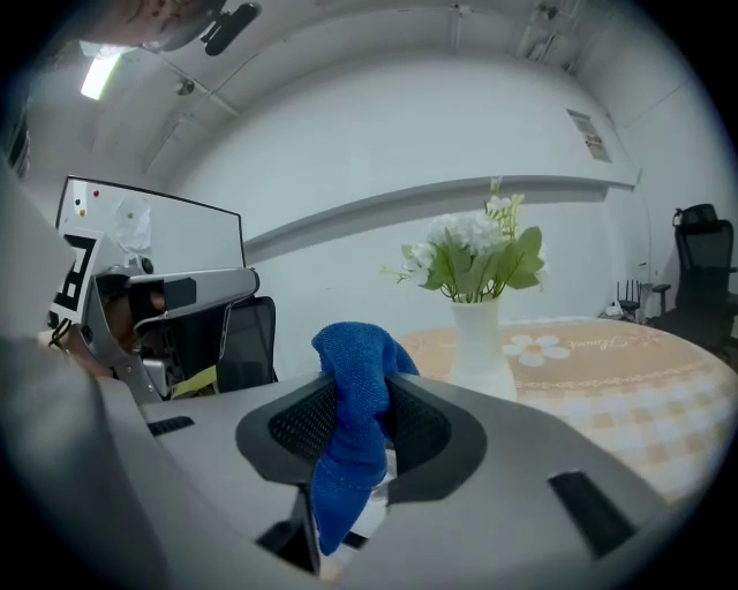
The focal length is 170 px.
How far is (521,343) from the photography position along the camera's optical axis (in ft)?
1.18

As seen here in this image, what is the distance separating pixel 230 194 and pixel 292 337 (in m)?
1.39

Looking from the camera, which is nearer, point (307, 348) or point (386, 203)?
point (386, 203)

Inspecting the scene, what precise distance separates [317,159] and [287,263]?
0.79 meters

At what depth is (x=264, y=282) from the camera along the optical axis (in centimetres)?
134.1

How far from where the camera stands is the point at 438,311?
1.09m

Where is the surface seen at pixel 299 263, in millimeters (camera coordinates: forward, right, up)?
(1260, -520, 198)

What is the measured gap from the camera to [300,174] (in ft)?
3.43

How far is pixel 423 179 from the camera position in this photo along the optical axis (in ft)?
2.94

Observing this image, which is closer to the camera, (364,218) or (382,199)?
(382,199)

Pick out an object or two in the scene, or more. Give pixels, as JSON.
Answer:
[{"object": "blue cloth", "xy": [353, 426]}]

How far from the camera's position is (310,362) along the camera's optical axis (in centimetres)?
130.9

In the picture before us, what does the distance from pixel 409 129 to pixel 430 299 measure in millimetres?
1133

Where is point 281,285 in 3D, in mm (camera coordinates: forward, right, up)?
(1307, -687, 33)

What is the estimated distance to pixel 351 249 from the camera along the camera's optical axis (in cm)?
117.4

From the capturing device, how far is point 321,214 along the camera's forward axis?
1075 mm

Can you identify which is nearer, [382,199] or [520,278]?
[520,278]

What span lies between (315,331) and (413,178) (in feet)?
4.07
